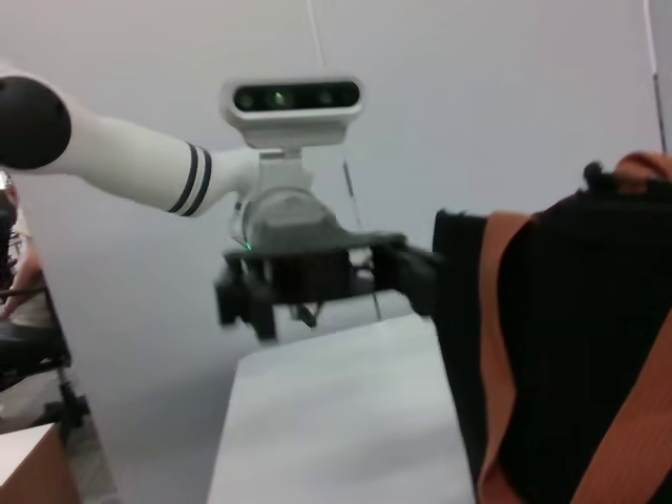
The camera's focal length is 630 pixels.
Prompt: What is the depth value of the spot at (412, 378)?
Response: About 637mm.

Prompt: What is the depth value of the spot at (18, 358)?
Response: About 2395mm.

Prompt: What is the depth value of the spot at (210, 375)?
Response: About 845mm.

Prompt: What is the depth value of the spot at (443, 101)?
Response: About 785mm.

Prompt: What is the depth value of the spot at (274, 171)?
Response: About 467mm.

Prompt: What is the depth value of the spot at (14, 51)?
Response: About 748mm.

